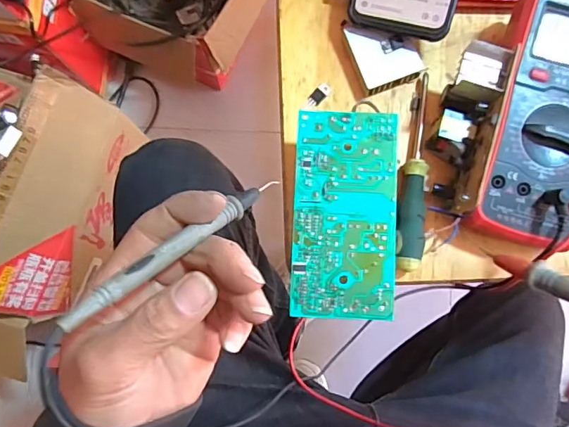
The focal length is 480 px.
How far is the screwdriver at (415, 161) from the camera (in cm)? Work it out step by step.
Opposite edges: (421, 74), (411, 272)
True span across the line of sight ≈ 15.2 cm
Span in the image = √((421 - 411)² + (272 - 74)²) = 198 px
Distance from the camera = focal length × true span / span in the image = 480 × 15.2 / 198 = 36.8 cm
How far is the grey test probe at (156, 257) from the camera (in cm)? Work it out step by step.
Opposite edges: (58, 328), (274, 181)
True span across the line of sight ≈ 13.0 cm
Span in the image = √((274 - 58)² + (328 - 181)²) = 261 px
Distance from the camera = focal length × true span / span in the image = 480 × 13.0 / 261 = 23.9 cm
